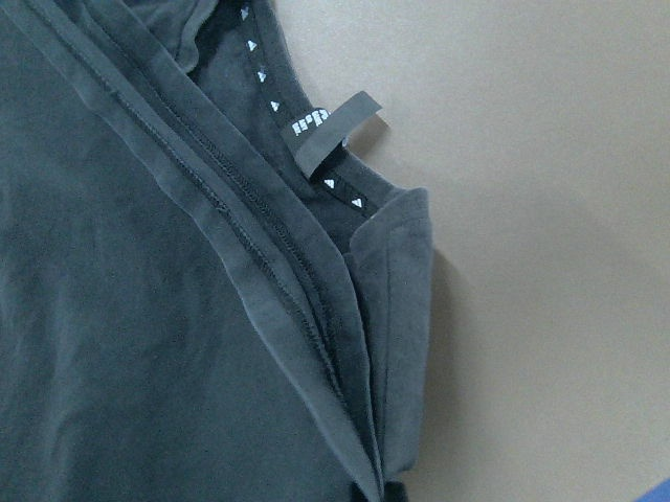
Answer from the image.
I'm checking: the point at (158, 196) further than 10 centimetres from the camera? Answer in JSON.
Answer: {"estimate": true}
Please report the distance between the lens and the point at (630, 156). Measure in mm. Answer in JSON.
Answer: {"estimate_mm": 238}
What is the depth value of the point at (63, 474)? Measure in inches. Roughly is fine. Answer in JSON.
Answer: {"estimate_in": 9}
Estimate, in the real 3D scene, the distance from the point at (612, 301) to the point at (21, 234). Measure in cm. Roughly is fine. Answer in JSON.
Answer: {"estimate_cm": 31}
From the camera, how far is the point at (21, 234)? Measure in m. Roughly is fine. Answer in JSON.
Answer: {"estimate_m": 0.27}
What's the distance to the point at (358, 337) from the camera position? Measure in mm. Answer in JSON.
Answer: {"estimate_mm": 198}
